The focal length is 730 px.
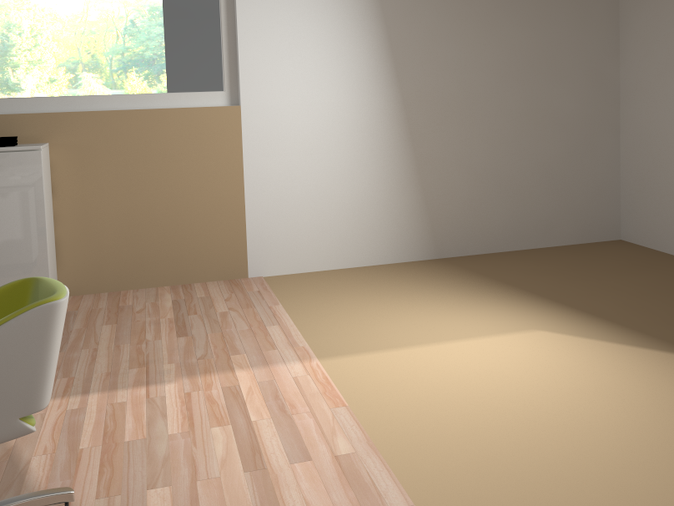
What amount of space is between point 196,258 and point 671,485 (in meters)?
3.75

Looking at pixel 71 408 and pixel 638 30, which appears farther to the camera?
pixel 638 30

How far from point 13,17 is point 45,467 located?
3359 millimetres

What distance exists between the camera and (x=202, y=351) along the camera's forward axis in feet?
13.6

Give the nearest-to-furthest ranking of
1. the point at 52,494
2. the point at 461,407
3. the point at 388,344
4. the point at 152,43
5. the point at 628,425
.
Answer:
the point at 52,494
the point at 628,425
the point at 461,407
the point at 388,344
the point at 152,43

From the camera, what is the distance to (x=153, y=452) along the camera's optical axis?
9.99 feet

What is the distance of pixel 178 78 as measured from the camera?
536cm

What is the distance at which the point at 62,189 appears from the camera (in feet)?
17.1

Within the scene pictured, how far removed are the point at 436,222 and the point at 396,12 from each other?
1.72 meters

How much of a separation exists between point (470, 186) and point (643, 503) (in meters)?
3.74

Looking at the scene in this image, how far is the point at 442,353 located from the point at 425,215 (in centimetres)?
218

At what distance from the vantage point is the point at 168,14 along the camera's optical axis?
5251 millimetres

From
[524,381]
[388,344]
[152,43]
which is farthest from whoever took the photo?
[152,43]

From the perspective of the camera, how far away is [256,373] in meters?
3.79

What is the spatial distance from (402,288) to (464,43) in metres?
2.08

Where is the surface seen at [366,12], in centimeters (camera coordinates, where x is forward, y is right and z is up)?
(549, 23, 185)

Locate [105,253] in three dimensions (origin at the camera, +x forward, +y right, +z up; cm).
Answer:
(539, -165, 1)

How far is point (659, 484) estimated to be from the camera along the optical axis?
2622 millimetres

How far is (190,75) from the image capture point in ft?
17.6

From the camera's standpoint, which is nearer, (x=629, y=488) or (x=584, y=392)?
(x=629, y=488)

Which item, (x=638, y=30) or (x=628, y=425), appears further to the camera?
(x=638, y=30)

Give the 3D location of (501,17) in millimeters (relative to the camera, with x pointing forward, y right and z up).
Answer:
(5777, 1351, 1914)

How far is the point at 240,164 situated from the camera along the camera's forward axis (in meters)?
5.50
